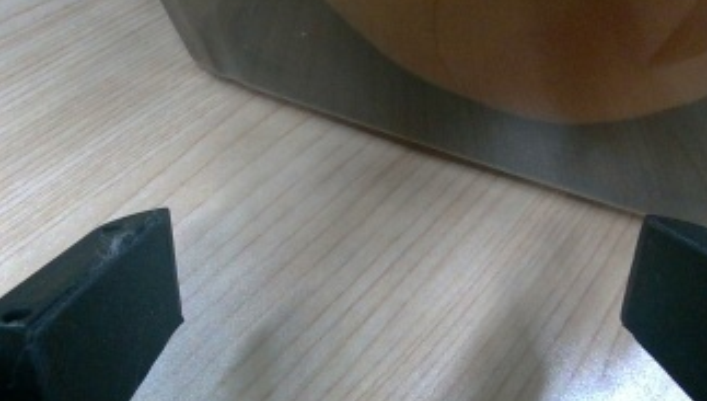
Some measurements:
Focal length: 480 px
closest to lens, point (x=465, y=279) or point (x=75, y=58) = Point (x=465, y=279)
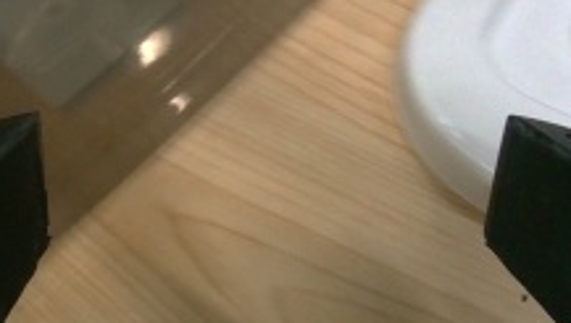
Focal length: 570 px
closest to lens, point (x=511, y=216) or point (x=114, y=48) = Point (x=511, y=216)
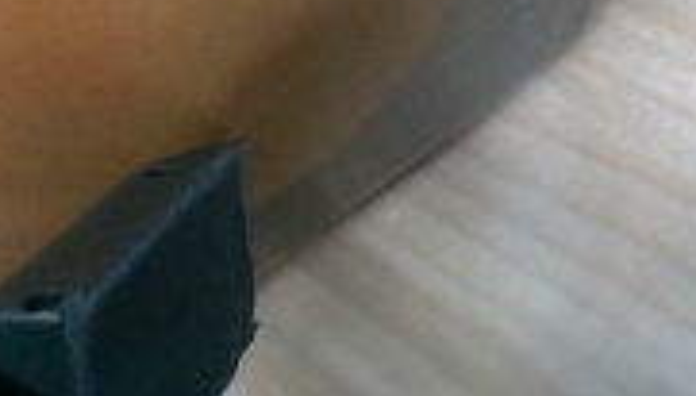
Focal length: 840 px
closest to lens, point (x=682, y=232) or point (x=594, y=13) = Point (x=682, y=232)
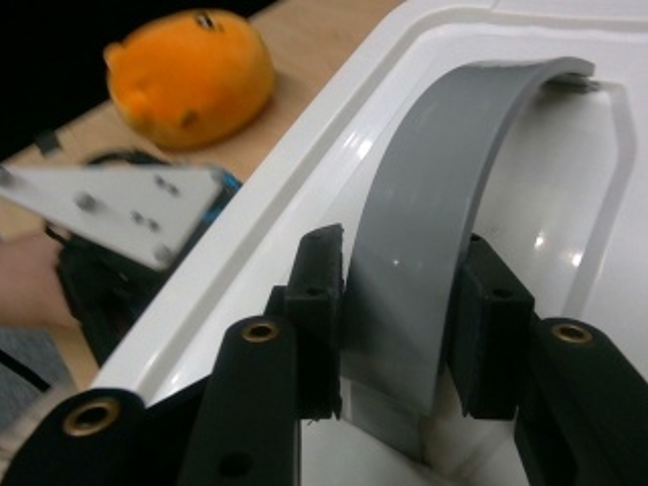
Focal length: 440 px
closest to lens, point (x=410, y=280) or point (x=280, y=118) = Point (x=410, y=280)
